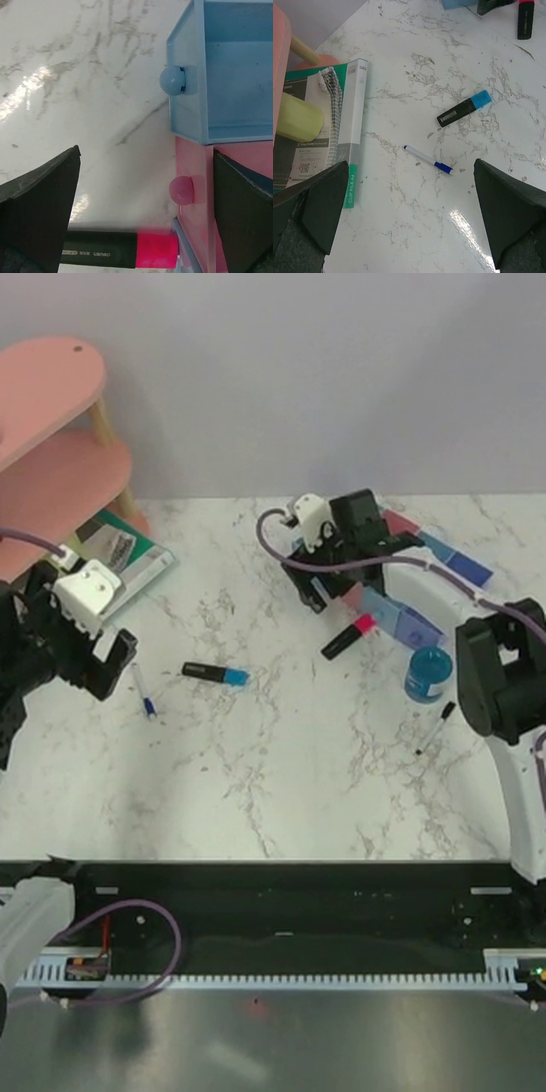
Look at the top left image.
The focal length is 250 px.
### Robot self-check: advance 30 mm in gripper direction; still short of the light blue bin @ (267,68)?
Yes.

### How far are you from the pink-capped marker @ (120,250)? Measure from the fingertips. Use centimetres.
9.0 cm.

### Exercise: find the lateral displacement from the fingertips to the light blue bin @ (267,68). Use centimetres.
9.9 cm right.

